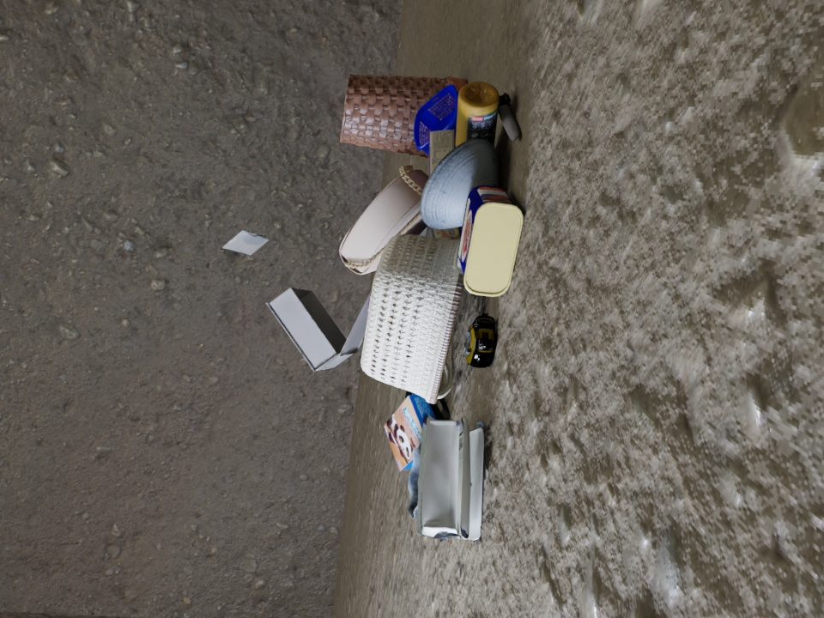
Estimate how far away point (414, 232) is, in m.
1.465
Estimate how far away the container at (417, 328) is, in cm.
117.0
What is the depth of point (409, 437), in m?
1.298
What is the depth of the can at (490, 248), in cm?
96.5
